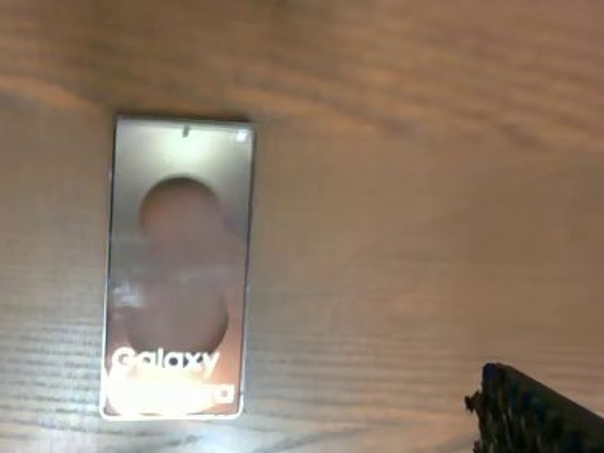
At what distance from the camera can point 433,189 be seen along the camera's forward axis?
1.101 feet

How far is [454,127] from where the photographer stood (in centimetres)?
33.6

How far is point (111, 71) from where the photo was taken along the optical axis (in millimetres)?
271

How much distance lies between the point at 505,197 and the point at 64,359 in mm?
287

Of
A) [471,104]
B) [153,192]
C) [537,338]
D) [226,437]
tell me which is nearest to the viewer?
[153,192]

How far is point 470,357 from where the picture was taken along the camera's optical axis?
0.354m

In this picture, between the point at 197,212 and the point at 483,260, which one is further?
the point at 483,260

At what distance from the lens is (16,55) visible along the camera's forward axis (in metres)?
0.256

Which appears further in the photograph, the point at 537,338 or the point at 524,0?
the point at 537,338

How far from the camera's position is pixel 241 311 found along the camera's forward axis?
0.294 meters

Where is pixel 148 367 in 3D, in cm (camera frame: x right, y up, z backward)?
(-8.5, -7.8, -28.2)

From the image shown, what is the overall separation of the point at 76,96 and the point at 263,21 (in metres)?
0.114

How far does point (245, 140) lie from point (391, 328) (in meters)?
0.150

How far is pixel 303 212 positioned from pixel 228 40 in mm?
108

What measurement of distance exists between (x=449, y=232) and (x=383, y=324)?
0.234ft

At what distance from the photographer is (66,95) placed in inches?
10.44

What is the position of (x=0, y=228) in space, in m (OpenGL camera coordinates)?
(-0.161, -0.001, -0.261)

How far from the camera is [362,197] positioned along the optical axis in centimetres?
32.2

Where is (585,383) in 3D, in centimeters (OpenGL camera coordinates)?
(19.4, -10.8, -38.4)

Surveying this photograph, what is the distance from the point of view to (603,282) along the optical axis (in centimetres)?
38.0

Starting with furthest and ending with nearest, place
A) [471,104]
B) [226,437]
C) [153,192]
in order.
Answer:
[471,104], [226,437], [153,192]

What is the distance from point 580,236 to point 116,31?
12.79 inches

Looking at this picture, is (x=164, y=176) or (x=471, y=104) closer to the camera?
(x=164, y=176)
